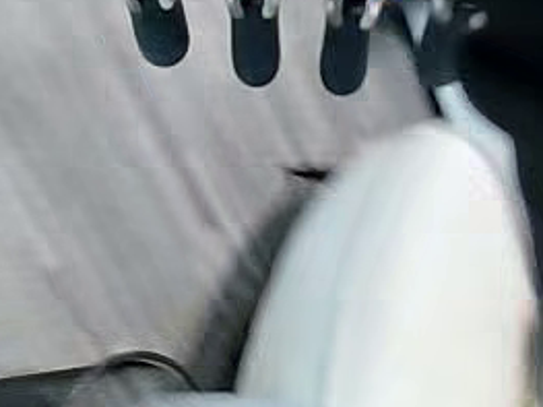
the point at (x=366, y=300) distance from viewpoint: 30.1 inches
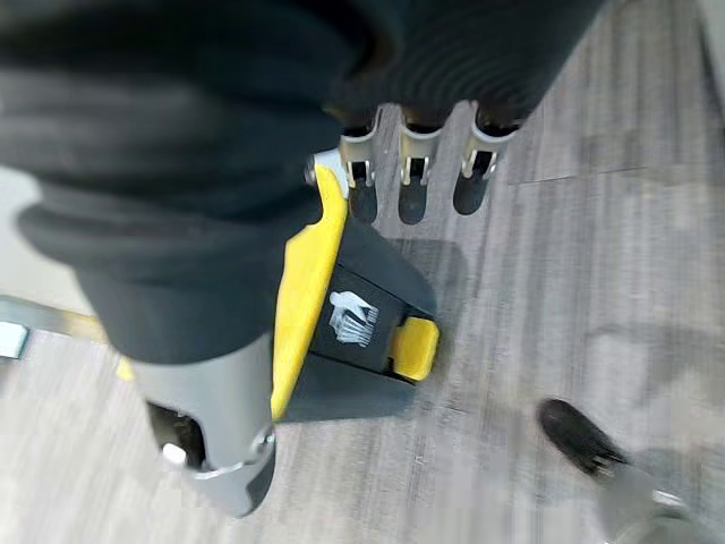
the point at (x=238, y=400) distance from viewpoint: 2.6 inches
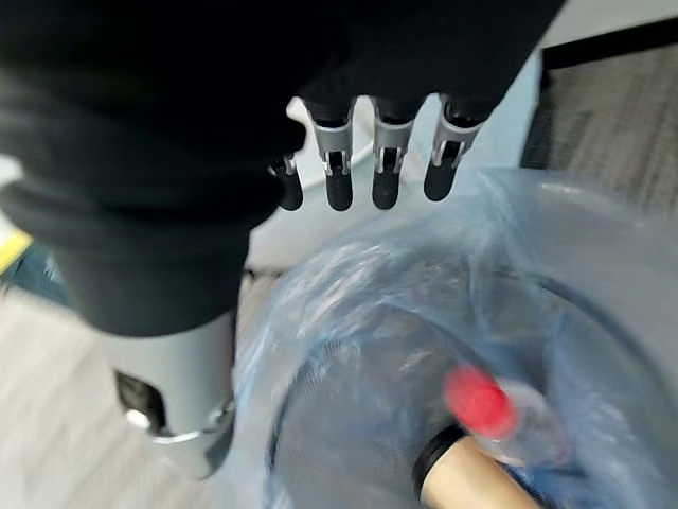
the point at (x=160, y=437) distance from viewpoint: 3.6 inches
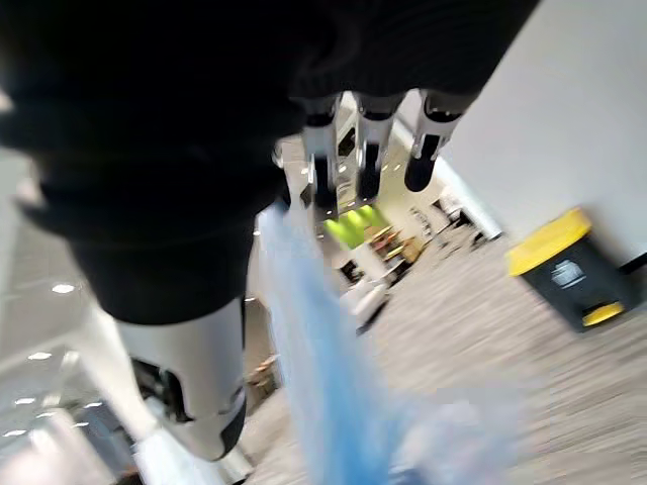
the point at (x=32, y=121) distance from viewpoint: 1.7 inches
